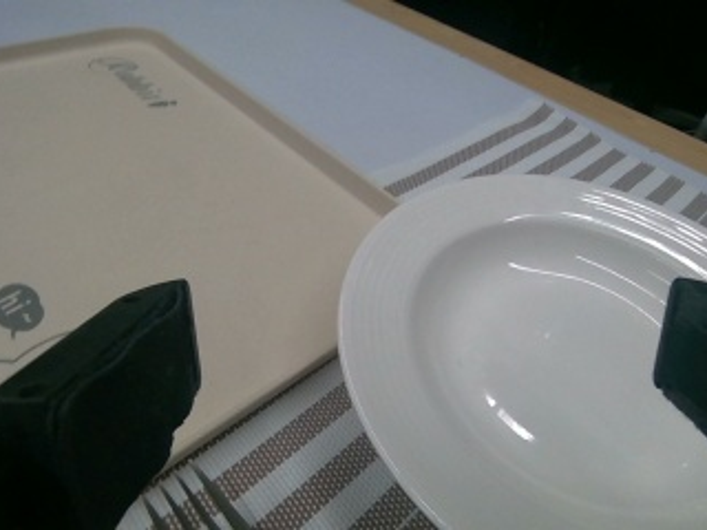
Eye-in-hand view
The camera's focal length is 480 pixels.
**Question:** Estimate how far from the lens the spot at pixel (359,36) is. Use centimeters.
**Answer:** Depth: 48.4 centimeters.

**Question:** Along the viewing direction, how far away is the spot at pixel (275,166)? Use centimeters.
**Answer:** Depth: 31.4 centimeters.

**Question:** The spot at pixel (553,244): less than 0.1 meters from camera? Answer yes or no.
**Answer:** no

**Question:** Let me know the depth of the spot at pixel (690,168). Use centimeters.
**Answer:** 34.5 centimeters from the camera.

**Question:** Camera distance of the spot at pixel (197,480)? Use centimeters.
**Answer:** 17.6 centimeters from the camera.

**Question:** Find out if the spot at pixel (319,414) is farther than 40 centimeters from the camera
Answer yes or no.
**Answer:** no

